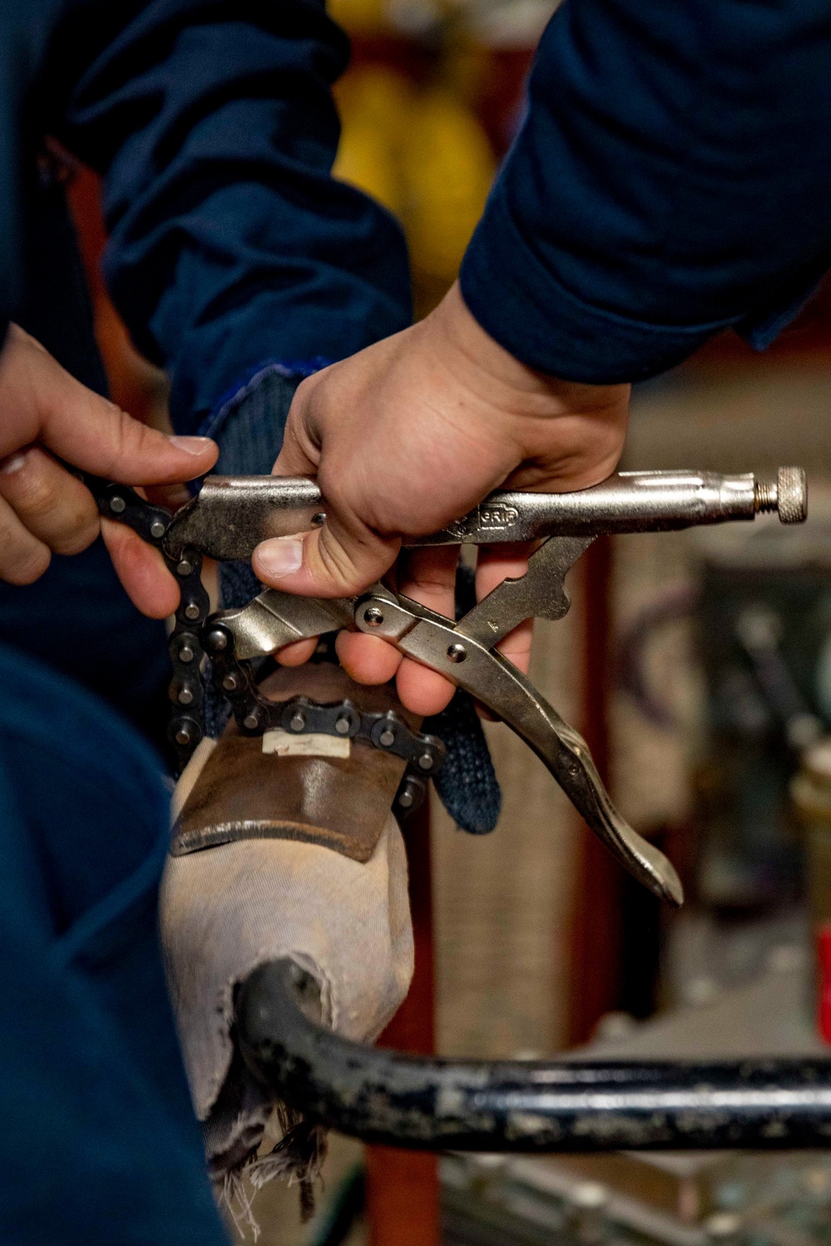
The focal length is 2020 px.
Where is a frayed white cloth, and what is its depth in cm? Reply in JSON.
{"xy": [277, 926], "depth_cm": 66.4}
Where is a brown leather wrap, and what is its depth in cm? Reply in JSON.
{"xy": [296, 780], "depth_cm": 72.7}
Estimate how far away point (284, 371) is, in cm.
84.6
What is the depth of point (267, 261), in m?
0.893
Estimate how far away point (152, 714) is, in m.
0.976
